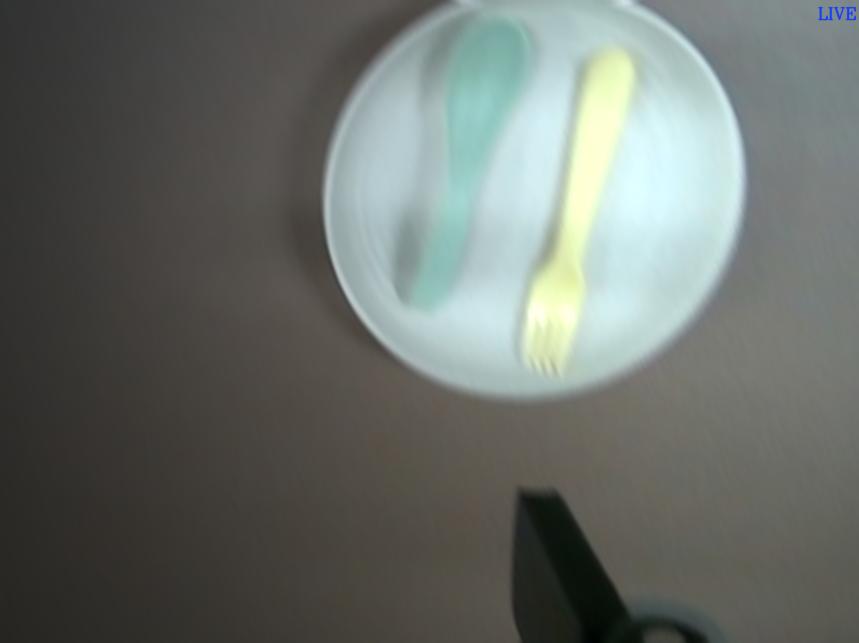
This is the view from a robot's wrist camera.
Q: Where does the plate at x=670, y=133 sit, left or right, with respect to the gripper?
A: I'd say right.
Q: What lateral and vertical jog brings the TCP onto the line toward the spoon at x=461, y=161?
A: Move 84 mm right and 57 mm up to align with the spoon at x=461, y=161.
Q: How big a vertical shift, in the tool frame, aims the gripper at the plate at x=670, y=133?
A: Moving 71 mm up aligns it.
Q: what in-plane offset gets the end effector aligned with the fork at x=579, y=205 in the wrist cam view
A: The move is 143 mm right and 35 mm up.
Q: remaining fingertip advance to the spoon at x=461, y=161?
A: 274 mm ahead.
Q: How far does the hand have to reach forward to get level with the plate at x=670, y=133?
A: Estimated 281 mm.
